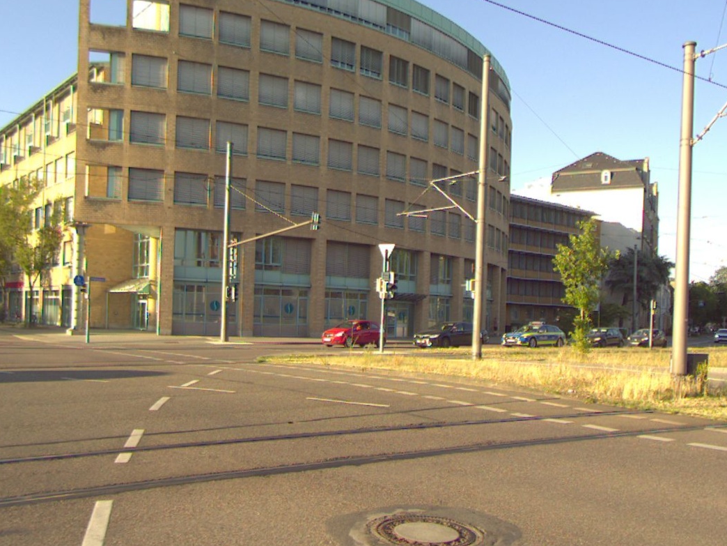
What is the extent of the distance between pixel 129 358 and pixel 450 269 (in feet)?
144

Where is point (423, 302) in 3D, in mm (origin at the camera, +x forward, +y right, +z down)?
(56500, 4719, 2287)

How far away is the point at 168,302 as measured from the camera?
4404cm

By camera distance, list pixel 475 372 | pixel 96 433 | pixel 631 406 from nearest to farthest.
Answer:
pixel 96 433 → pixel 631 406 → pixel 475 372

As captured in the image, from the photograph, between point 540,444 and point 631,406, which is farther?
point 631,406

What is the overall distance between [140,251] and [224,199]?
16858 millimetres

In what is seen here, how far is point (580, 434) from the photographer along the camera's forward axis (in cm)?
907

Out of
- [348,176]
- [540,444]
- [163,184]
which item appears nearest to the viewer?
[540,444]

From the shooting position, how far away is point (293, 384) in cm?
1270

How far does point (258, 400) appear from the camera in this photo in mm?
10479

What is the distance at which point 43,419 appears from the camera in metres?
8.05

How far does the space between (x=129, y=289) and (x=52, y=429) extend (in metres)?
48.8

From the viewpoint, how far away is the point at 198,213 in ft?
147

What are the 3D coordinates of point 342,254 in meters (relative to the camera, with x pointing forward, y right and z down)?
(51.13, -1.66, -1.27)

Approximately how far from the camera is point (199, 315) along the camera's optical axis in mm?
45293

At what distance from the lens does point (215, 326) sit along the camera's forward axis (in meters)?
45.7

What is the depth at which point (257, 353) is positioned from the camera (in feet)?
73.8

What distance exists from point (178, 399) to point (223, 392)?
1.13 meters

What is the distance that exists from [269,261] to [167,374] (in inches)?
1358

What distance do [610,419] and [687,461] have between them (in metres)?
2.83

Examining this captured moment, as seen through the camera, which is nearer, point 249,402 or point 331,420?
point 331,420

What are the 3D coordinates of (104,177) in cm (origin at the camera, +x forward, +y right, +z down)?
(4299, -1659, -590)

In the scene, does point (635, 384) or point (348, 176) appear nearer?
point (635, 384)
